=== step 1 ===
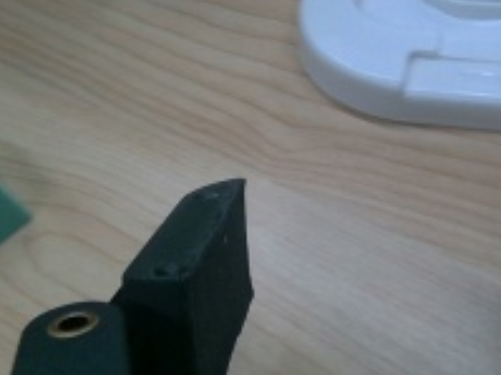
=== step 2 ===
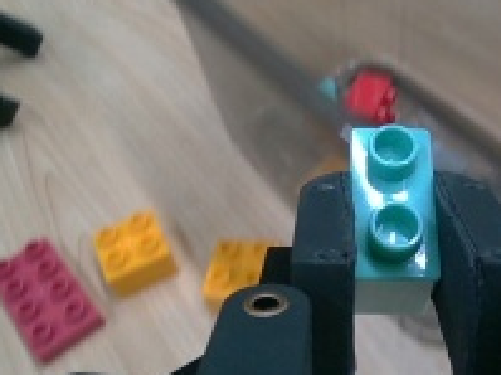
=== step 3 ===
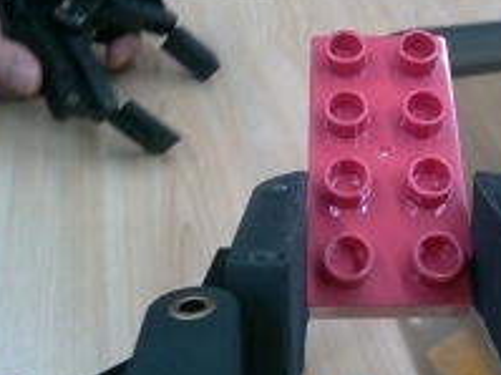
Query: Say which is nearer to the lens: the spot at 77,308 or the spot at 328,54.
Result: the spot at 328,54
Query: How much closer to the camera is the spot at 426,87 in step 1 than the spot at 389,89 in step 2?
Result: 16.0 cm
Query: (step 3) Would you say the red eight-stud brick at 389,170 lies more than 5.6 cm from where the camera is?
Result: yes
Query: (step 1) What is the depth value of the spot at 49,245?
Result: about 15.5 cm
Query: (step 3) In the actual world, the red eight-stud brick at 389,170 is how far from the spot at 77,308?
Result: about 23.0 cm
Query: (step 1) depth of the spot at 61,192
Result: about 16.5 cm
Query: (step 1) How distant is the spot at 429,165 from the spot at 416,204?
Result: about 1.3 cm
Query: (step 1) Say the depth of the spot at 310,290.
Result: about 12.6 cm
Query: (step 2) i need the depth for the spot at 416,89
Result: about 34.6 cm
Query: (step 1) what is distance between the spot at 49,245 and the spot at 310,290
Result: about 7.2 cm
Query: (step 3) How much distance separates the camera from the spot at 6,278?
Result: about 32.0 cm
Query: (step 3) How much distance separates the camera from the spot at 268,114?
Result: about 39.5 cm
